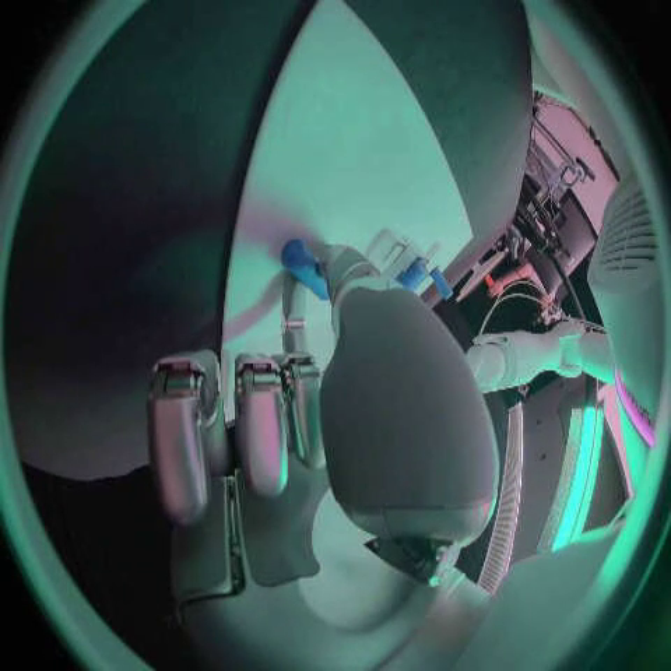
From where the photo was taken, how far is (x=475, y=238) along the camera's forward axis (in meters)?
0.314

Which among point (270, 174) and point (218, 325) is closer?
point (270, 174)

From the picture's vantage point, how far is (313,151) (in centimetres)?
6.8

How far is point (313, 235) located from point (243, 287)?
0.160 ft

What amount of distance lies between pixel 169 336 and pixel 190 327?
0.050ft

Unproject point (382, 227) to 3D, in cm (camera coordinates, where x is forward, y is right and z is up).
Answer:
(13.4, 4.1, 6.8)

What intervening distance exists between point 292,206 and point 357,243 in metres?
0.064

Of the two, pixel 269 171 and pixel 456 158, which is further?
pixel 456 158

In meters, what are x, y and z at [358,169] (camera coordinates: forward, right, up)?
(0.086, 0.015, 0.072)

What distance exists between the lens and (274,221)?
85 mm

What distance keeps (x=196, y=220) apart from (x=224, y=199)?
0.047ft

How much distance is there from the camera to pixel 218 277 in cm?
9.2

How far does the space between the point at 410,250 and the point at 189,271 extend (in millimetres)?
165

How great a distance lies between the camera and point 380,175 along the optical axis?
0.313 feet

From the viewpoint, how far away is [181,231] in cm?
6.1

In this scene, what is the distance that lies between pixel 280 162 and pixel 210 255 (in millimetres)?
49

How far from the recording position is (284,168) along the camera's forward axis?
0.220ft

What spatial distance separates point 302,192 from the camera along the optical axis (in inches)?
3.18

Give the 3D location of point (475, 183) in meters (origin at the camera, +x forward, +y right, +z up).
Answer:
(0.150, 0.168, 0.140)

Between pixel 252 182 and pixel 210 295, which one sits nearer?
pixel 252 182

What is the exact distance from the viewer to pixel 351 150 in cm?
7.5
